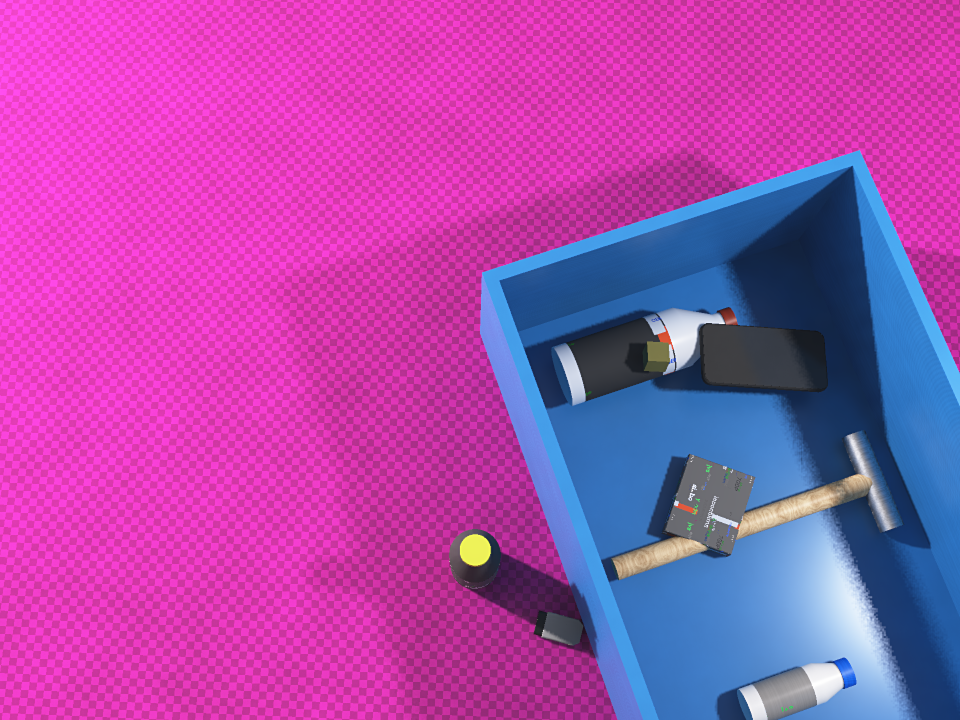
Depth of the cube at (656, 356) from the viewer, in cm? Leave out the unit. Answer: 135
Can you tell how far point (833, 705) is from the camera, in cm? Leave out the unit. Answer: 135
how far is it the cube at (656, 356) to the bottle at (795, 690)
Give it in cm. Leave out the unit. Answer: 37
what is distance between point (279, 577) and the phone at (763, 357)
Give it in cm. Leave out the unit. Answer: 58
Which sits closer to the camera, the bottle at (795, 690) or point (467, 20), in this frame? Answer: bottle at (795, 690)
What is the distance between the camera and the phone at (763, 357), in cm? Leave out the unit. Answer: 139
how about point (279, 577), is it farther than 210 cm from the camera
(Y/N) Answer: N
Estimate the distance that separates point (467, 20) and point (399, 514). Give it in cm. Leave out the unit. Answer: 61
